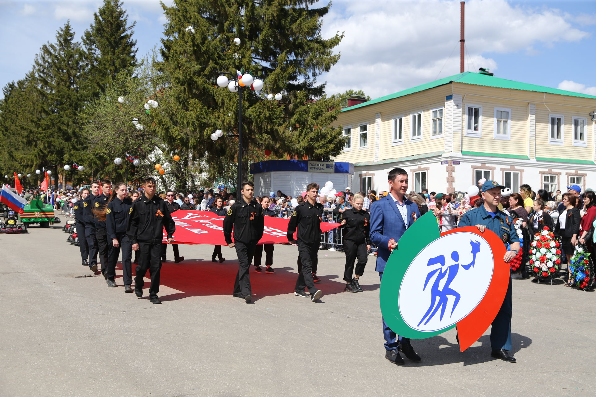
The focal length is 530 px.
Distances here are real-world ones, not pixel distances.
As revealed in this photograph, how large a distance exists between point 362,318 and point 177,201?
13851 mm

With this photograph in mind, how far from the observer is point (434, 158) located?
29.3m

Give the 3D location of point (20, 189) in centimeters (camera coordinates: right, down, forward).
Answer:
(-2081, -69, 3947)

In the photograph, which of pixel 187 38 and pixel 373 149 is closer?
pixel 187 38

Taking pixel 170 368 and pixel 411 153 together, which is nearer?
pixel 170 368

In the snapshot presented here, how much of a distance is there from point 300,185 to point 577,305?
67.6 feet

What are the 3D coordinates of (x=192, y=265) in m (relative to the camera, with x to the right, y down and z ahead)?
(-2.87, 1.82, 14.36)

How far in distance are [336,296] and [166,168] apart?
2968 centimetres

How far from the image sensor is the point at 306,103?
32.6 metres

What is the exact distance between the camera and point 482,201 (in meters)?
6.97

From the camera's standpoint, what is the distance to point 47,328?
23.4 feet

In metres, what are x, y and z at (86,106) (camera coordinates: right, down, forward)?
(-20.83, -9.08, 51.72)

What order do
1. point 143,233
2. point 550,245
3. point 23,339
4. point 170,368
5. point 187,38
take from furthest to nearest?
point 187,38, point 550,245, point 143,233, point 23,339, point 170,368

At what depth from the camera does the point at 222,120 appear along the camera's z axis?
28.2 metres

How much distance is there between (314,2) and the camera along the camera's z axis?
3234cm

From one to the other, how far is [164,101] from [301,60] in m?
8.63

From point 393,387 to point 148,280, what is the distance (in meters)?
8.00

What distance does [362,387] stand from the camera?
493 centimetres

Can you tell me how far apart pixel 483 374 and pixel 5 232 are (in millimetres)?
25374

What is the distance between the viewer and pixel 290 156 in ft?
102

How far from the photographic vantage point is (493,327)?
234 inches

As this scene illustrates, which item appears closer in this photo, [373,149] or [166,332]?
[166,332]

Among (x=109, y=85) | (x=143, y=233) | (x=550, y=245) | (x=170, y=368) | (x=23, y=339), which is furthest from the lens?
(x=109, y=85)
